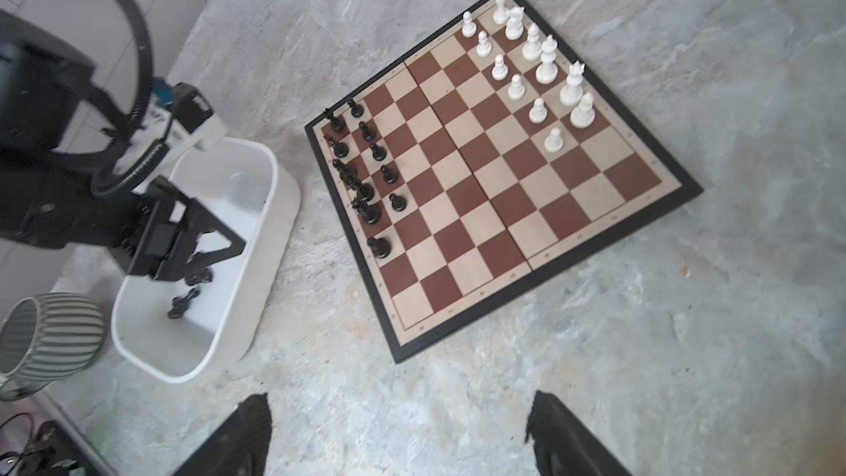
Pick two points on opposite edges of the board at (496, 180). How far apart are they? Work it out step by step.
Physical size ≈ 28.9 cm
Edges: (419, 43), (550, 277)
Size in pixels = √((550 − 419)² + (277 − 43)²) = 268 px
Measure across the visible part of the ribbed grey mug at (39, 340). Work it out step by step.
Physical size ≈ 10.6 cm
Edges: (20, 301), (58, 379)
Size in pixels = √((58 − 20)² + (379 − 301)²) = 87 px
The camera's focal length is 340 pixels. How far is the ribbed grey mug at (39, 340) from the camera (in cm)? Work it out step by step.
Distance = focal length × physical size ÷ size in pixels = 340 × 10.6 ÷ 87 = 41.4 cm
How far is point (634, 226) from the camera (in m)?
0.283
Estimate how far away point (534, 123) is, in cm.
33.5
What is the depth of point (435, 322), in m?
0.313
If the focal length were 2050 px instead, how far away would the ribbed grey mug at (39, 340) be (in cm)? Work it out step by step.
Distance = focal length × physical size ÷ size in pixels = 2050 × 10.6 ÷ 87 = 249.8 cm
